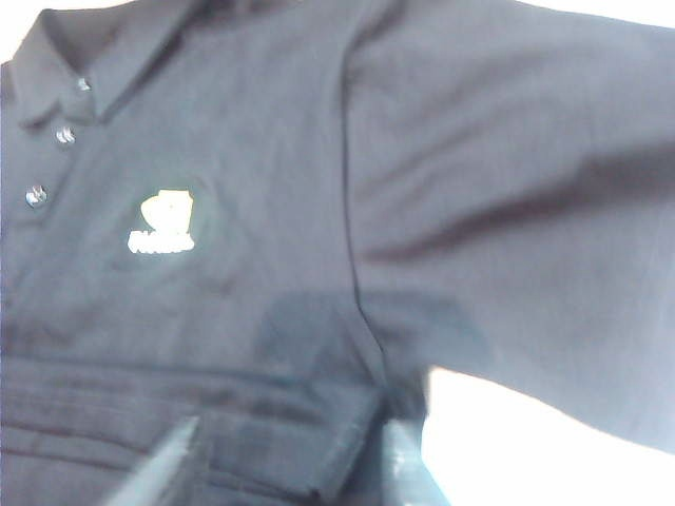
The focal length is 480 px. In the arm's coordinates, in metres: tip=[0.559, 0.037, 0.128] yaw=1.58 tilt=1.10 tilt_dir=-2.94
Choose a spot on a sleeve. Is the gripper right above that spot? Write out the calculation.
Sleeve: at (509, 147)
Going straight down, the gripper lands at: (405, 476)
Offset right in the picture ≈ 0.052 m
Offset up in the picture ≈ 0.124 m
Picture right, in the arm's axes = (cos(yaw), sin(yaw)) = (cos(1.58), sin(1.58)) = (-0.009, 1.000)
Picture up, in the arm's axes = (-sin(yaw), cos(yaw)) = (-1.000, -0.009)
Move = offset right · picture right + offset up · picture up = 0.052 · (-0.009, 1.000) + 0.124 · (-1.000, -0.009) = (-0.124, 0.051) m
Goal = tip + move = (0.559, 0.037) + (-0.124, 0.051) = (0.435, 0.088) m
Length of the move = √((-0.124)² + 0.051²) = 0.134 m
Lined up (within 0.02 m)? 0.134 ≥ 0.02, so no
